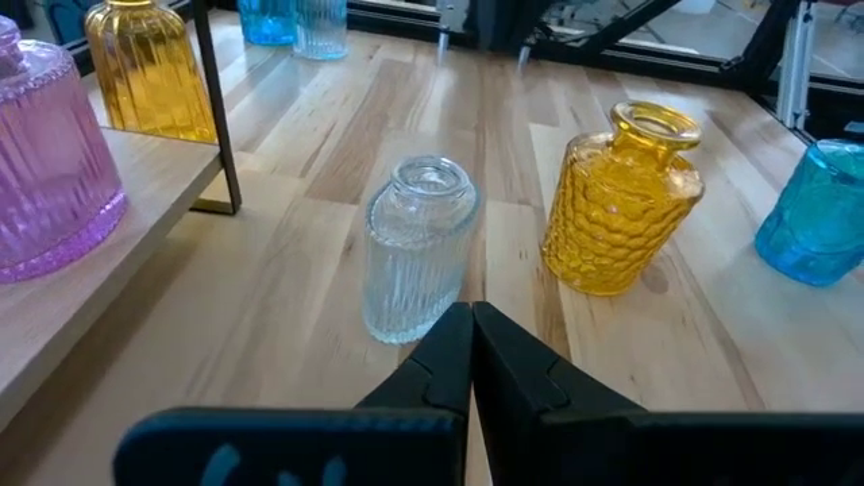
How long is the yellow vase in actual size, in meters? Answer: About 0.110 m.
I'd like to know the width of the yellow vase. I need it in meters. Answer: About 0.070 m.
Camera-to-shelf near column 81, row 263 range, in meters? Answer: About 0.176 m.
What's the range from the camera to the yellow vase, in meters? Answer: About 0.215 m.
